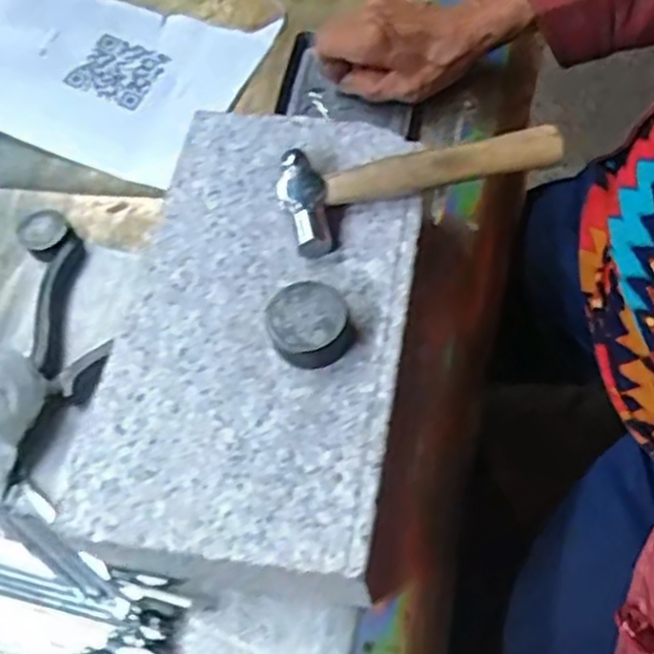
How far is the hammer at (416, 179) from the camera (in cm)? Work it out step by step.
Opposite edges: (294, 230), (556, 126)
Real span across the view ≈ 14.9 cm
Span in the image = √((556 − 294)² + (230 − 126)²) = 282 px
Focal length ≈ 730 px
Distance from the camera = focal length × real span / span in the image = 730 × 14.9 / 282 = 38.6 cm
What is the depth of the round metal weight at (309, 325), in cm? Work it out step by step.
Opposite edges: (264, 327), (355, 327)
Real span across the view ≈ 4.3 cm
Span in the image = 355 − 264 = 91 px
Distance from the camera = focal length × real span / span in the image = 730 × 4.3 / 91 = 34.5 cm
